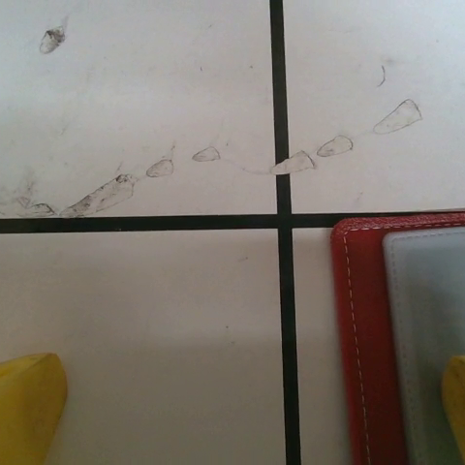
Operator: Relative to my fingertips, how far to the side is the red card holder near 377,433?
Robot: From here, 3.2 centimetres to the right.
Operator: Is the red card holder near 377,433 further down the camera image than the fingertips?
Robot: Yes.
